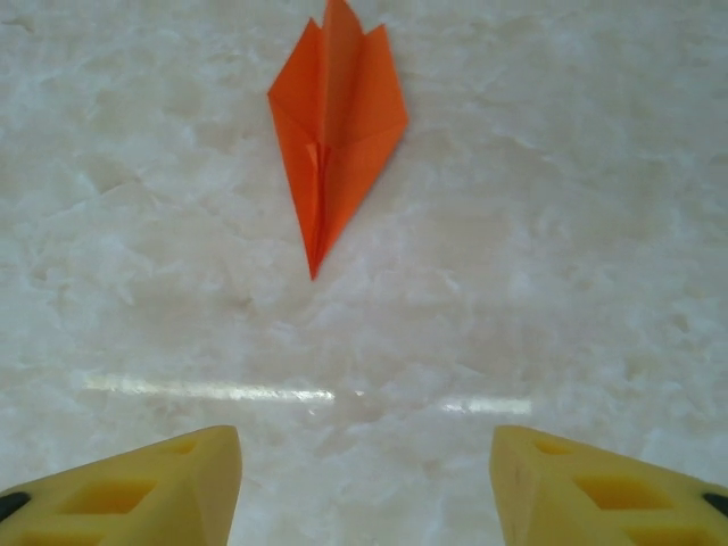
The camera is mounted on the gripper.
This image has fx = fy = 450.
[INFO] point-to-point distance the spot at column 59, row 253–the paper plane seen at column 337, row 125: 21.9 cm
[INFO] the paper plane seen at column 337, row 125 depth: 31.6 cm
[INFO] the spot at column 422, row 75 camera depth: 33.9 cm
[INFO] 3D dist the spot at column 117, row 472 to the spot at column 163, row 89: 34.0 cm
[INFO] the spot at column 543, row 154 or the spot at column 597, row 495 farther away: the spot at column 543, row 154
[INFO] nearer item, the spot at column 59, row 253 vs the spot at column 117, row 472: the spot at column 117, row 472
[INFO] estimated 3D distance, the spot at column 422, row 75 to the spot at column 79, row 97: 26.3 cm
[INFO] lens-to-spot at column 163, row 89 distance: 33.9 cm
